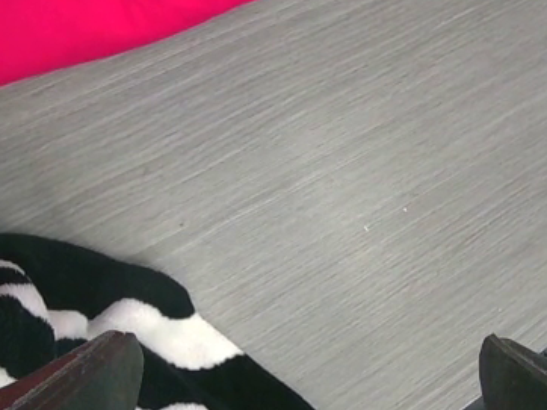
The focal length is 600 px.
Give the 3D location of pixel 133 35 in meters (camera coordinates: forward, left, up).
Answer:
(0.350, 0.077, 0.093)

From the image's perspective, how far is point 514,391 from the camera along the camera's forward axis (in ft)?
0.38

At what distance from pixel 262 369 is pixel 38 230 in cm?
16.2

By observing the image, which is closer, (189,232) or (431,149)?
(189,232)

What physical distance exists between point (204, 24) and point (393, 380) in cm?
27.9

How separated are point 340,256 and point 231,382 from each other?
0.374 ft

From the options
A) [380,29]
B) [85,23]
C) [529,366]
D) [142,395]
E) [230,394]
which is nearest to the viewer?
[529,366]

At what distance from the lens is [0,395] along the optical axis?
0.10m

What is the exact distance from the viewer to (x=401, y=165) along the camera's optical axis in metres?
0.43

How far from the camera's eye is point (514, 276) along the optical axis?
0.47 meters

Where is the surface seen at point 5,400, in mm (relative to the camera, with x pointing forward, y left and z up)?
(97, 44, -32)

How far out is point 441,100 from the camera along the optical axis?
1.437 feet

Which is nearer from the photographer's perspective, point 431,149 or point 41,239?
point 41,239

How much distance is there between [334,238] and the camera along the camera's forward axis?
1.349 feet

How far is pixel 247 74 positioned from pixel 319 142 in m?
0.07

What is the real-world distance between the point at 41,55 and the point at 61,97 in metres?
0.03

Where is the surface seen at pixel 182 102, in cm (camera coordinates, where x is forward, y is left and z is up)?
(37.3, 5.4, 6.1)

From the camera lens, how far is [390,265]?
42.8 cm

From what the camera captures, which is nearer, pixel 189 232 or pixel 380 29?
pixel 189 232

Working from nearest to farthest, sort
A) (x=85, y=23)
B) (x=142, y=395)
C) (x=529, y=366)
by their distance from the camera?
(x=529, y=366) < (x=142, y=395) < (x=85, y=23)

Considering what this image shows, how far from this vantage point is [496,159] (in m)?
0.46

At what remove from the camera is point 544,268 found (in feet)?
1.57

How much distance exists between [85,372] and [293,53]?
315 millimetres
